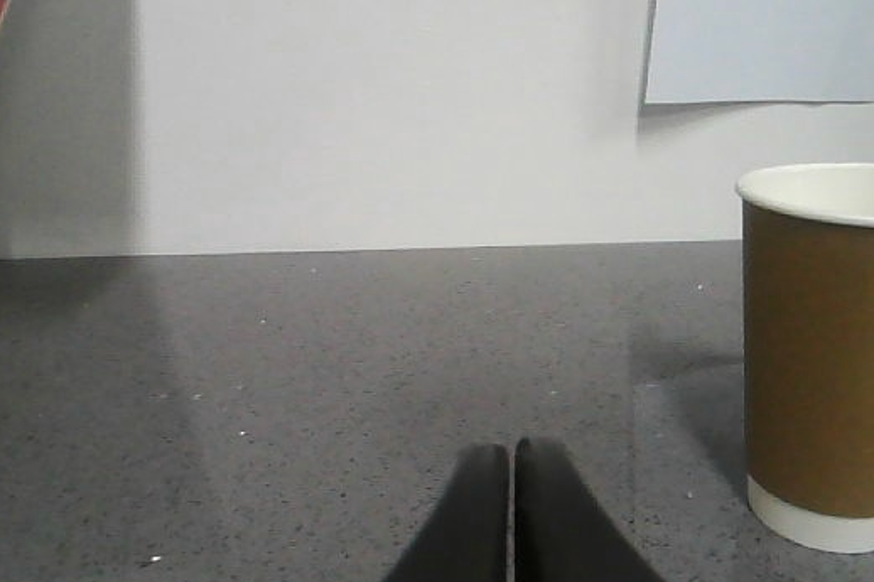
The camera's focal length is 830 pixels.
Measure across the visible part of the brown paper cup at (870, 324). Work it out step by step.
Actual size ≈ 14.8 cm
Edge pixels: (870, 164), (870, 550)
Size in pixels = 550 − 164 = 386 px
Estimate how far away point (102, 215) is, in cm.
65.5
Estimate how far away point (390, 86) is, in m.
0.642
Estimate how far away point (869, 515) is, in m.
0.300
